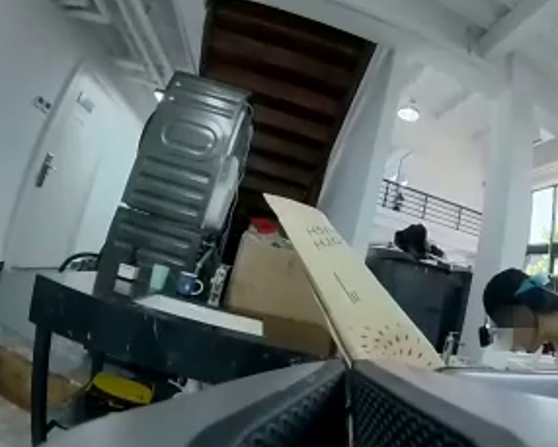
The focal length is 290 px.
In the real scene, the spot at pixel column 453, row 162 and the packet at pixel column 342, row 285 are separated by 3.88 m, point to point.
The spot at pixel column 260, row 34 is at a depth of 2.05 m.
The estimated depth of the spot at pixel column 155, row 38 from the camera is 2.33 m.
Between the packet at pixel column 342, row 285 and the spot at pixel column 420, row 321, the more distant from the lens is the spot at pixel column 420, row 321.
